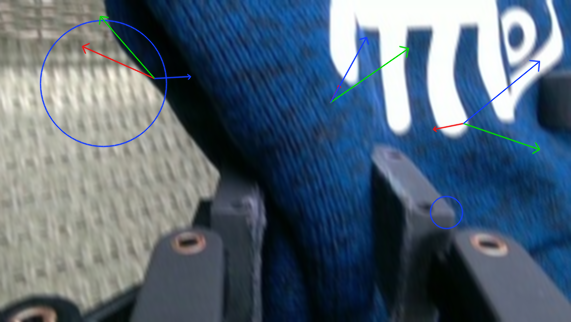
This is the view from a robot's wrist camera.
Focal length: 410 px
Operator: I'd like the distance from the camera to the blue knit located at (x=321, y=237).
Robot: About 8.3 cm.
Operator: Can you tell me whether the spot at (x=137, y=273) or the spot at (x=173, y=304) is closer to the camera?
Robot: The spot at (x=173, y=304).
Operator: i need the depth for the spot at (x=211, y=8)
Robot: About 7.5 cm.
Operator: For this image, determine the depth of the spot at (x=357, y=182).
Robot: About 8.5 cm.
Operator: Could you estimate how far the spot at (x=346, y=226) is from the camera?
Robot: About 8.3 cm.
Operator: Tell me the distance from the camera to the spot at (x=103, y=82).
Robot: About 32.9 cm.
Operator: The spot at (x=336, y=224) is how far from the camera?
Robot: About 8.3 cm.
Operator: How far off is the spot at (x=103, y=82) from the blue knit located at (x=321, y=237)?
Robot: About 30.2 cm.
